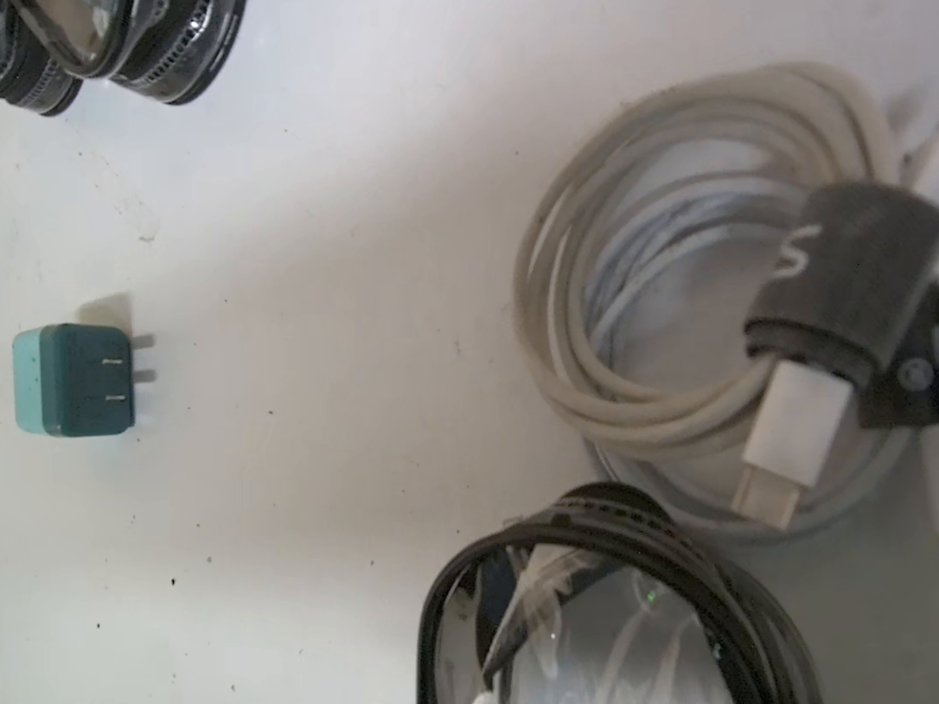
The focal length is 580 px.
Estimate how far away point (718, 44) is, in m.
0.115
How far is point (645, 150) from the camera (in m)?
0.120
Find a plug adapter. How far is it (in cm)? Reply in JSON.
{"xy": [76, 380], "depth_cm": 22.1}
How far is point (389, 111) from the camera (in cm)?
16.0
